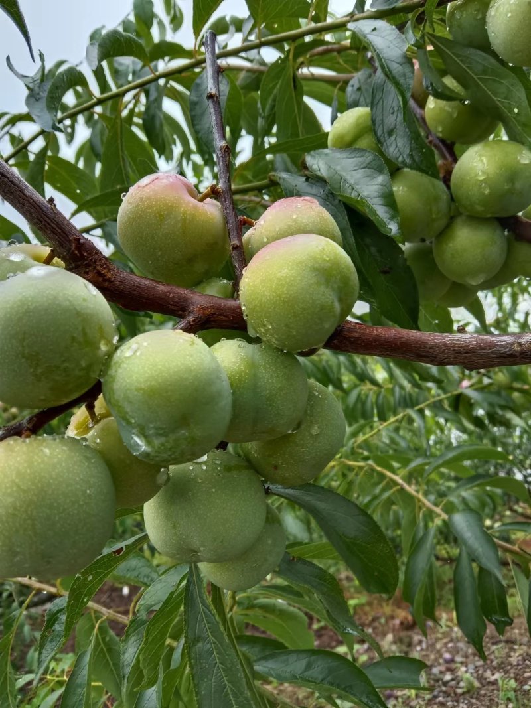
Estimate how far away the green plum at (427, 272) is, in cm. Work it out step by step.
Endpoints: (416, 242), (437, 300)
Real span ≈ 4.2 cm
Span in pixels = √((437 - 416)² + (300 - 242)²) = 62 px
Focal length ≈ 620 px
Depth = focal length × real span / span in pixels = 620 × 4.2 / 62 = 42.0 cm
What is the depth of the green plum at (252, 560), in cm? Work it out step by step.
Endpoints: (208, 581), (281, 520)
Real span ≈ 4.5 cm
Span in pixels = √((281 - 208)² + (581 - 520)²) = 95 px
Depth = focal length × real span / span in pixels = 620 × 4.5 / 95 = 29.4 cm
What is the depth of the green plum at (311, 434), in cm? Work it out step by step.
Endpoints: (261, 476), (339, 403)
Real span ≈ 4.5 cm
Span in pixels = √((339 - 261)² + (476 - 403)²) = 107 px
Depth = focal length × real span / span in pixels = 620 × 4.5 / 107 = 26.1 cm
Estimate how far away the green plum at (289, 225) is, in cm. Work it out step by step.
Endpoints: (242, 239), (336, 223)
Real span ≈ 4.1 cm
Span in pixels = √((336 - 242)² + (239 - 223)²) = 95 px
Depth = focal length × real span / span in pixels = 620 × 4.1 / 95 = 26.8 cm
